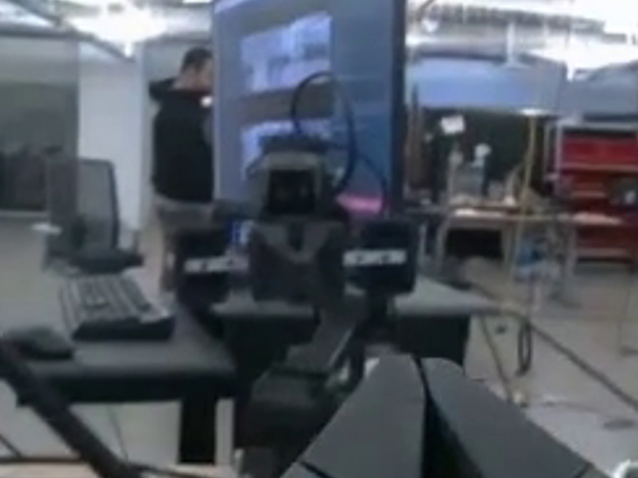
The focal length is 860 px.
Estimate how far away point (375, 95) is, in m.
1.144
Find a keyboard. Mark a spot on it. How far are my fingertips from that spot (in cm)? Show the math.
Where the fingertips would meet: at (422, 396), depth ≈ 10.9 cm
Keyboard: at (108, 312), depth ≈ 134.5 cm
Ahead = object depth − fingertip depth = 134.5 − 10.9 = 123.6 cm
Right of the fingertips ≈ -37.2 cm
Down from the fingertips ≈ 7.8 cm
Straight-line distance = √(ahead² + right² + down²) = √(123.6² + (-37.2)² + 7.8²) = 129.3 cm
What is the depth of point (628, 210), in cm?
478.3
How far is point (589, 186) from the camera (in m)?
4.749
